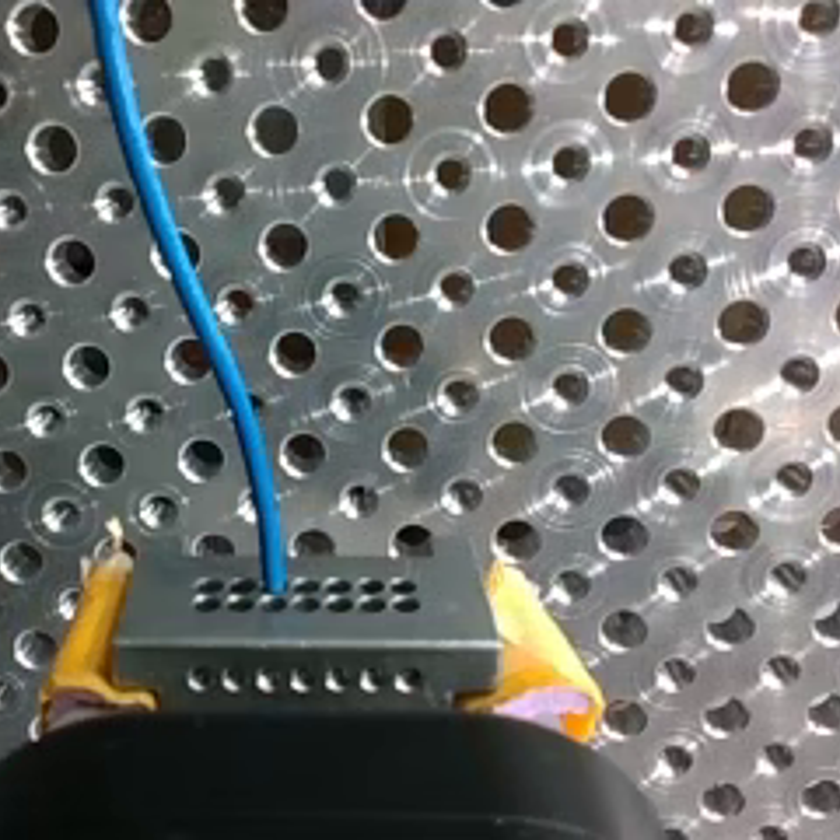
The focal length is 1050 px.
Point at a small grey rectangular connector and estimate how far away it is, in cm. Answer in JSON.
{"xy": [376, 635], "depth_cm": 10.9}
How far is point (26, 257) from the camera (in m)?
0.196
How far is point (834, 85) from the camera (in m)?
0.176
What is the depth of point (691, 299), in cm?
18.8
